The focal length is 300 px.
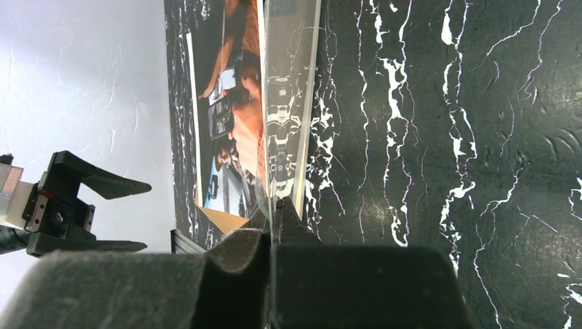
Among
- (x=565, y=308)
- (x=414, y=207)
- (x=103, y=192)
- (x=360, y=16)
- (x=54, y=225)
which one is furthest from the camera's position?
(x=103, y=192)

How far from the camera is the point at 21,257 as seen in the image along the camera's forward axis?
0.661 m

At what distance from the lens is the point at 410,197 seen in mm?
292

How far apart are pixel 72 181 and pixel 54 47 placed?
480mm

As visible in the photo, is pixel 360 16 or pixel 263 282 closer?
pixel 263 282

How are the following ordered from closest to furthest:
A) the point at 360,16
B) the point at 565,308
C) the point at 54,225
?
the point at 565,308 < the point at 360,16 < the point at 54,225

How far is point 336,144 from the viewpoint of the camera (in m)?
0.363

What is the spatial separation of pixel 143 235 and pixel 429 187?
78.8 cm

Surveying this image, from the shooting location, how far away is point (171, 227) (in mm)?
871

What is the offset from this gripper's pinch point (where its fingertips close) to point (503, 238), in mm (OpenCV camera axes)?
(176, 39, 84)

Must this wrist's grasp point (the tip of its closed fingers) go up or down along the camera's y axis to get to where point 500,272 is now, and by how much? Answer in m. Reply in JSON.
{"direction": "down", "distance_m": 0.067}

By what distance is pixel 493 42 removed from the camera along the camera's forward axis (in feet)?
0.752

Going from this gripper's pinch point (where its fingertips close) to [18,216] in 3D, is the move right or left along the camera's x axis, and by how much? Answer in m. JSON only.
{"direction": "left", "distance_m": 0.299}

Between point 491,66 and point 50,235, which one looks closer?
point 491,66

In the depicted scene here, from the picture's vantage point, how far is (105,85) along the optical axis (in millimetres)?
748

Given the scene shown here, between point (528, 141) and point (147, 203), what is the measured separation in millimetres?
846

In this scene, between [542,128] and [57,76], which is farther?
[57,76]

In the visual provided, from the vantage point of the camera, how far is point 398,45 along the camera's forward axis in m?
0.291

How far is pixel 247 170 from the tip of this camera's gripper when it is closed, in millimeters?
376

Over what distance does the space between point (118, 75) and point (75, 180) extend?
46.7 centimetres

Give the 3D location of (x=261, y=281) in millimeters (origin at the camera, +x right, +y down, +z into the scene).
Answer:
(-8, 33, 85)

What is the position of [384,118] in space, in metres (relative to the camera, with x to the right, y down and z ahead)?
(0.097, -0.051, 0.309)

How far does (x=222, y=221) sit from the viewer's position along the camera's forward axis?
0.610m

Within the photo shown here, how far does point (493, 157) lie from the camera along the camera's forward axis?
9.23 inches

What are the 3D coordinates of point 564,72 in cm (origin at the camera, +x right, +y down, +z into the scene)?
(18.5, -6.4, 19.9)

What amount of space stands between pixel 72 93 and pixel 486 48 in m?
0.834

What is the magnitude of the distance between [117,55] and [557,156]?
0.890 meters
